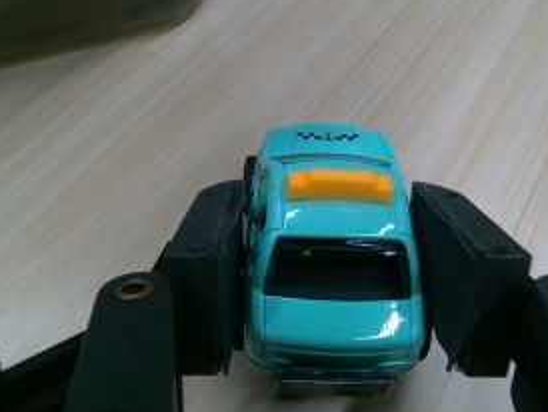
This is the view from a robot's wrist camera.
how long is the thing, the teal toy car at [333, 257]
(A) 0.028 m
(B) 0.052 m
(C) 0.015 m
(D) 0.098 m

B

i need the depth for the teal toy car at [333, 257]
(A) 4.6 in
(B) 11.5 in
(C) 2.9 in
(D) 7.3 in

C

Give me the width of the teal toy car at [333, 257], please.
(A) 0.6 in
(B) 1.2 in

B

